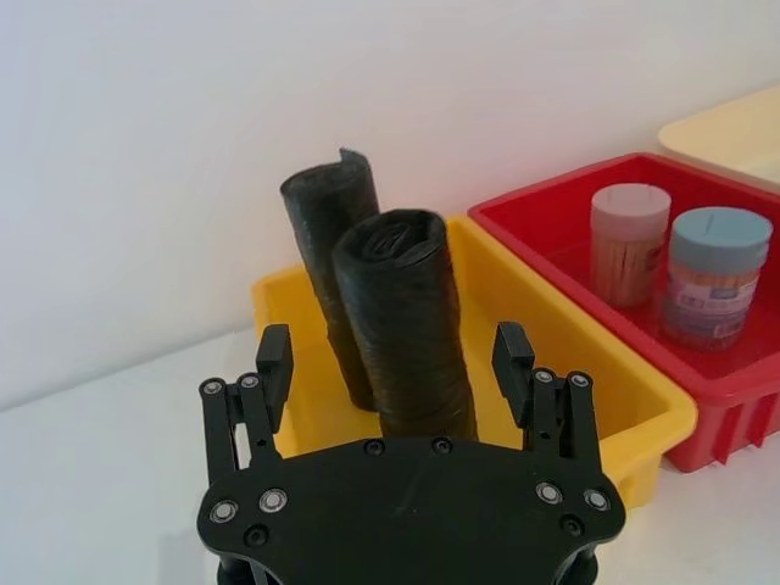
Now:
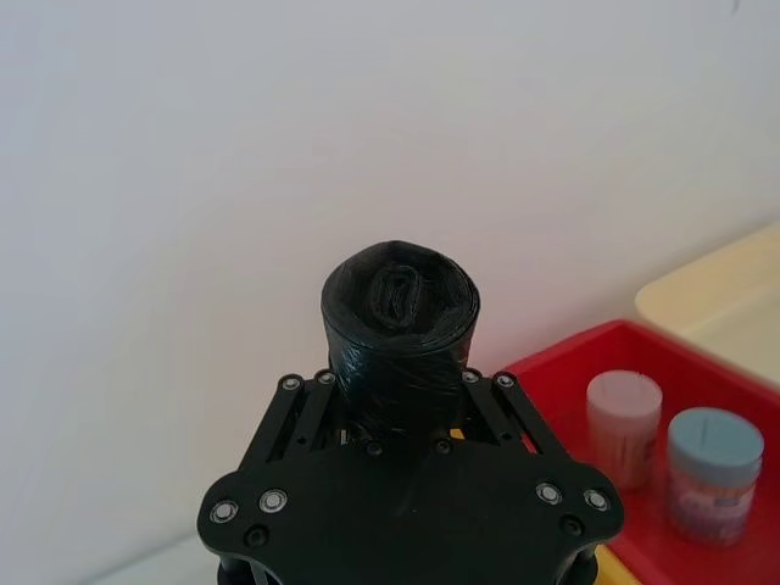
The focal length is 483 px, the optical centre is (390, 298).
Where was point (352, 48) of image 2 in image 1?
out of view
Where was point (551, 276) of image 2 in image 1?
[569, 110]
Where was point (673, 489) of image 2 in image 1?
[671, 289]
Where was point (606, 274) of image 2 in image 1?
[629, 116]
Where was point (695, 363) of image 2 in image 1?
[713, 182]
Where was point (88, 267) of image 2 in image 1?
[77, 39]
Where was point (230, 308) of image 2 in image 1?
[227, 105]
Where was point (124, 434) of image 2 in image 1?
[125, 233]
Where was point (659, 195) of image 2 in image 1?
[700, 24]
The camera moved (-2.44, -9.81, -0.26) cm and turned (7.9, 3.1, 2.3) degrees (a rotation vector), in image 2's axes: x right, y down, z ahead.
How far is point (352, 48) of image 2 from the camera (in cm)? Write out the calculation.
Same point in image 1: out of view, so can't triangulate
Depth by eye ≈ 34.2 cm
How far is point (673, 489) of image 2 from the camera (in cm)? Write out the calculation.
Same point in image 1: (671, 289)
Lens distortion: small
Corrected for the turn = (671, 289) rotated by (-7.9, -3.1, -2.3) degrees = (639, 345)
Disparity in y = 345 − 489 = -144 px
Pixels from centre = 345 − 298 = 47 px
Depth = (focal length × move down − pixels from centre × move ahead) ÷ disparity = (483 × (-9.81) − 47 × (-0.26)) ÷ (-144) = (-4738.23 − (-12.22)) ÷ (-144) = -4726.01 ÷ (-144) = 32.8 cm
